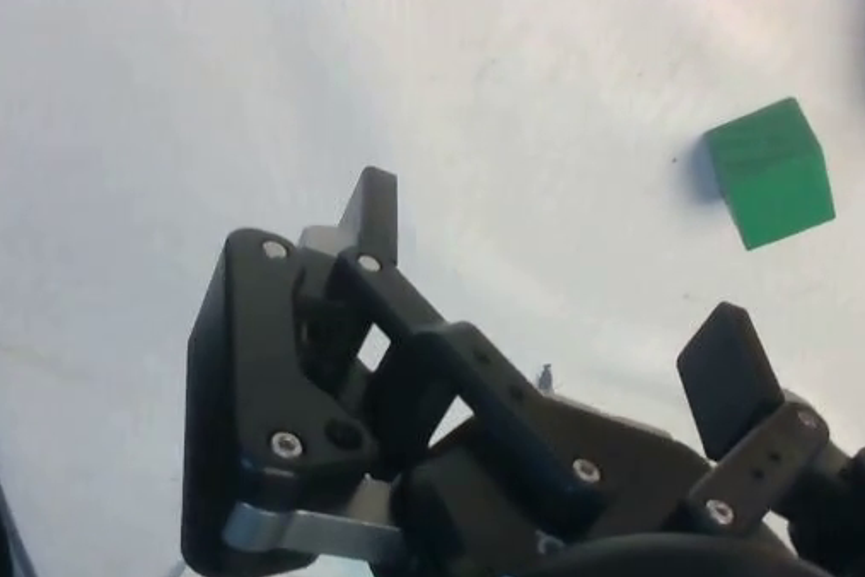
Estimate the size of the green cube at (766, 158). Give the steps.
Physical span ≈ 6.8 cm
Edges: (749, 115), (796, 233)
Apparent span = √((796 − 749)² + (233 − 115)²) = 127 px
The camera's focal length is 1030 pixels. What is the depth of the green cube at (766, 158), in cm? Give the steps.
Depth = focal length × physical span / apparent span = 1030 × 6.8 / 127 = 55.1 cm
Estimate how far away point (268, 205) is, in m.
0.59
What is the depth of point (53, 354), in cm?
66.6
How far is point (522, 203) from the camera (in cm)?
60.0
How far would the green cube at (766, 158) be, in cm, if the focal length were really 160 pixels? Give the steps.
Depth = focal length × physical span / apparent span = 160 × 6.8 / 127 = 8.6 cm
